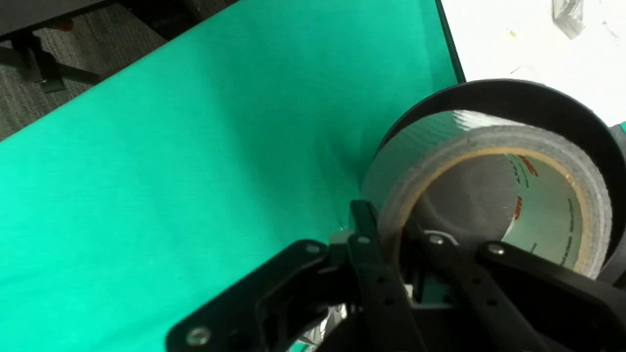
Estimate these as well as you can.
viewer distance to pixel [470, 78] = 12.7 inches
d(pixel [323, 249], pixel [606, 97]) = 14.1 inches
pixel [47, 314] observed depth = 11.9 inches
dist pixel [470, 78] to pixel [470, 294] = 11.0 inches
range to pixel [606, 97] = 13.2 inches
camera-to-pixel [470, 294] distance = 3.6 inches
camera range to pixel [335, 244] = 5.2 inches
